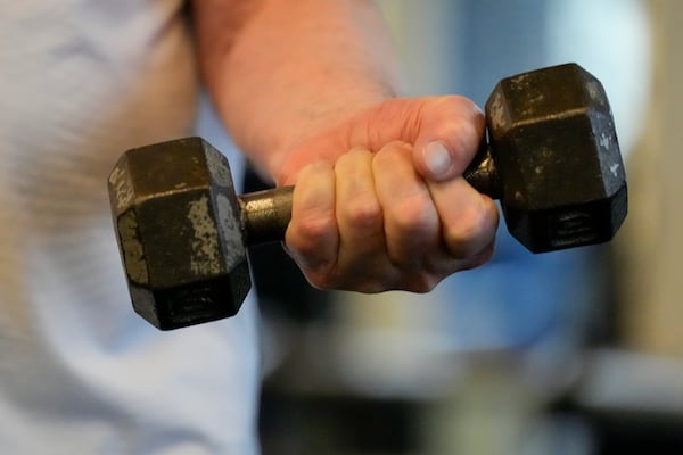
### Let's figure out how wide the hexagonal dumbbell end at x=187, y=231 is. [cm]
about 8.0 cm

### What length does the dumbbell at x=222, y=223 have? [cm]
about 22.4 cm

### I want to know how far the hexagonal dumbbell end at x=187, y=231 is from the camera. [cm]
about 67.2 cm

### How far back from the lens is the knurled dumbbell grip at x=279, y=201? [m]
about 0.703 m

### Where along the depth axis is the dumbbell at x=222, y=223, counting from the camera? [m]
about 0.679 m

